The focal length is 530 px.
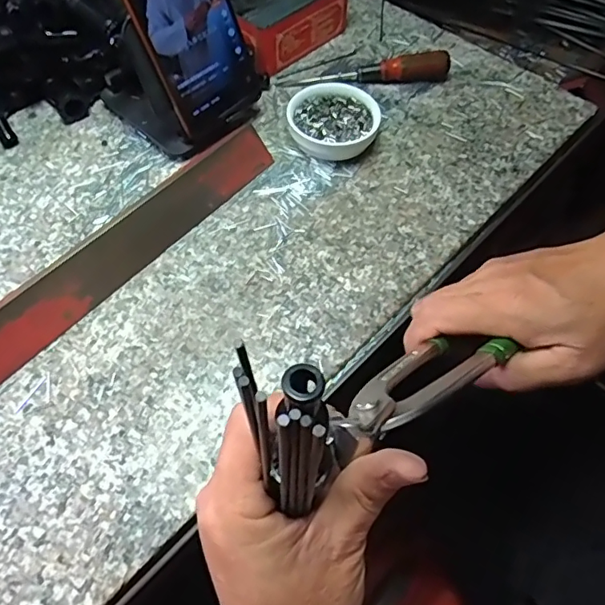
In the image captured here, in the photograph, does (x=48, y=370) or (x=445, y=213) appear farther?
(x=445, y=213)

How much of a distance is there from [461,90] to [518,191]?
12.2cm

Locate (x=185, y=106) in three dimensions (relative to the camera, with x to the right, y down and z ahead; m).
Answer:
(-0.088, -0.148, 0.386)

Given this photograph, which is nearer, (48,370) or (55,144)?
(48,370)

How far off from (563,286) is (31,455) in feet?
0.984

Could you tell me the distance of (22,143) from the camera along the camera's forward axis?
42.4 centimetres

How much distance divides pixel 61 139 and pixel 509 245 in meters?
0.981

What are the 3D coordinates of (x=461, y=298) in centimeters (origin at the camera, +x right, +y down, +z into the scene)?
(8.6, -0.3, 29.1)

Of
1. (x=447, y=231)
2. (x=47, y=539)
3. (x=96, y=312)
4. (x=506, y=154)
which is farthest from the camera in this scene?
(x=506, y=154)

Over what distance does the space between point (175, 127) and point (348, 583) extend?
336mm

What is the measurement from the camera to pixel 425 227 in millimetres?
388

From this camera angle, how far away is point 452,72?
1.603ft

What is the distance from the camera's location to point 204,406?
0.316 metres

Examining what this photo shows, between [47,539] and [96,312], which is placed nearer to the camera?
[47,539]

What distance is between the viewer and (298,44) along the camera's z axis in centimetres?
47.8

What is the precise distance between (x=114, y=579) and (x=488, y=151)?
391 millimetres

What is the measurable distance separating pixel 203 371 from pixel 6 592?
0.141m

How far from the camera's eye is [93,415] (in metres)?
0.311

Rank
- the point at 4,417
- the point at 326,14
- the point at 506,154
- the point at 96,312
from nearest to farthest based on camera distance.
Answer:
the point at 4,417
the point at 96,312
the point at 506,154
the point at 326,14

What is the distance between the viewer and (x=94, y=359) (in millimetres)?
328

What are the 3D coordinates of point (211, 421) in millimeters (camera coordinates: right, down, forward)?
(-52, 67, 311)

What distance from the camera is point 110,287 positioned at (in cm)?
35.1

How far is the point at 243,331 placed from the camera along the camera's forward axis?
1.119 ft
